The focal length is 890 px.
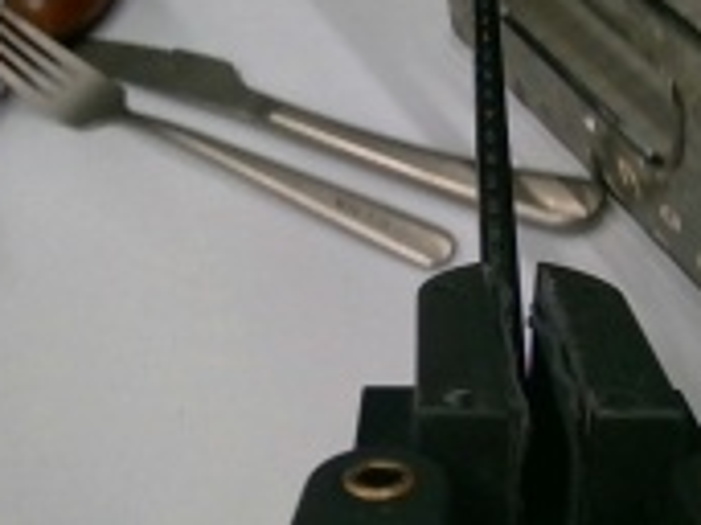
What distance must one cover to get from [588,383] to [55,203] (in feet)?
0.803

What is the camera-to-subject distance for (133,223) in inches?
10.95

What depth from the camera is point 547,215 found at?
24.0cm

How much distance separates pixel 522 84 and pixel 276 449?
0.419ft

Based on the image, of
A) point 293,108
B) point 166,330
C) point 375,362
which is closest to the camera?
point 375,362

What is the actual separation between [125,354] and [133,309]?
0.048 feet

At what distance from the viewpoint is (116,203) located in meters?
0.285

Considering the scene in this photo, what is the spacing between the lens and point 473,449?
0.074 m

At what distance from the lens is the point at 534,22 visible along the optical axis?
0.235 m

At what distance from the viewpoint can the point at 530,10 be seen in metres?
0.233

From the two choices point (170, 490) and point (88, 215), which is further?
point (88, 215)

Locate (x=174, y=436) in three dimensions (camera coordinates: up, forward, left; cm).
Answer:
(-4.5, 23.2, 4.5)

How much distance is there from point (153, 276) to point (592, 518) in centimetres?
20.7

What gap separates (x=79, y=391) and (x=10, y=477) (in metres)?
0.027

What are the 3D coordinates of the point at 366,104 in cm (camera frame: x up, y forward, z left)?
(5.0, 28.6, -0.6)

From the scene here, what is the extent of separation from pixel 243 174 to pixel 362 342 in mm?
72

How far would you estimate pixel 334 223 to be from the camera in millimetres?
260

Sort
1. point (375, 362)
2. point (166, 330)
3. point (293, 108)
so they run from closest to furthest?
point (375, 362) < point (166, 330) < point (293, 108)

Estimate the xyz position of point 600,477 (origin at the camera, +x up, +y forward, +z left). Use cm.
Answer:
(-1.8, 7.2, -2.1)

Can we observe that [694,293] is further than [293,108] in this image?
No

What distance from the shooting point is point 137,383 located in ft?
0.802

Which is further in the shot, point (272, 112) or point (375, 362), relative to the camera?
point (272, 112)

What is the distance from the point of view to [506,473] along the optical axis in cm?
7.4
